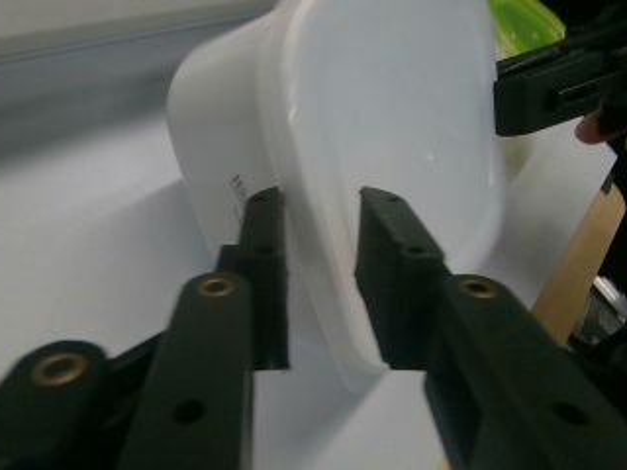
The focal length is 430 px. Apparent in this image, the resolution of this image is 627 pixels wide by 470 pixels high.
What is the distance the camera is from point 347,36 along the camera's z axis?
0.119m

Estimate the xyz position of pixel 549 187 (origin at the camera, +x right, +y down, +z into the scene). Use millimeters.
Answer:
(188, -38, 347)

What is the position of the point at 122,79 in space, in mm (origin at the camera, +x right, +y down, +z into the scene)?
(-87, -71, 188)

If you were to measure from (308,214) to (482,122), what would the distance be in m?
0.110

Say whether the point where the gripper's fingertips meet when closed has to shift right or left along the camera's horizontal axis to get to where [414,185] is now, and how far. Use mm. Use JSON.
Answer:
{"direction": "right", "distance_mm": 32}

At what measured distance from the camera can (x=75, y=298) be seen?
0.141 m

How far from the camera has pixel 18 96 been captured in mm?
160

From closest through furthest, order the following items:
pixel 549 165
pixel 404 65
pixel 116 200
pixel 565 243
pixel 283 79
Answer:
pixel 283 79 < pixel 404 65 < pixel 116 200 < pixel 565 243 < pixel 549 165

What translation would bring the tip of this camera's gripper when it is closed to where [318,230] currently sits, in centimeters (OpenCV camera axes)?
(-0.3, -0.3, 0.0)

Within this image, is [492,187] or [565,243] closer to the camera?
[492,187]

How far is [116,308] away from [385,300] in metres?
0.104

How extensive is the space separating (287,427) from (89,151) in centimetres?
13.3

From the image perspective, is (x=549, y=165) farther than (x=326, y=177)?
Yes

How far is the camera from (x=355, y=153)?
128mm

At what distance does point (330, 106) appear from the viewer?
11.7 centimetres

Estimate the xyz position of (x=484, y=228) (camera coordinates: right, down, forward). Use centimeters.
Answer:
(7.6, -0.3, 19.2)

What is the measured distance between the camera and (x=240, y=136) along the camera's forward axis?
0.406 ft

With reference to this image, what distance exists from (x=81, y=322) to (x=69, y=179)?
0.183ft

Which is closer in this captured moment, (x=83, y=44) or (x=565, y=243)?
(x=83, y=44)

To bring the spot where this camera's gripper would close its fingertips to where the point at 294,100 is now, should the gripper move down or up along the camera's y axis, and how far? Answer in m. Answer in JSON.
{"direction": "up", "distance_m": 0.036}

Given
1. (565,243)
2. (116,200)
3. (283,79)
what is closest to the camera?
(283,79)

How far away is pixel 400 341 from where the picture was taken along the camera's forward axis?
8.3 cm

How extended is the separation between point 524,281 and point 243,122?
22.7 cm

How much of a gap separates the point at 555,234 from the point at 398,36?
246mm

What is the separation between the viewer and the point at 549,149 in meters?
0.376

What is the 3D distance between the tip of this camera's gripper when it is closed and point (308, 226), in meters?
0.007

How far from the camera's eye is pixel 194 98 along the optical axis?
5.38 inches
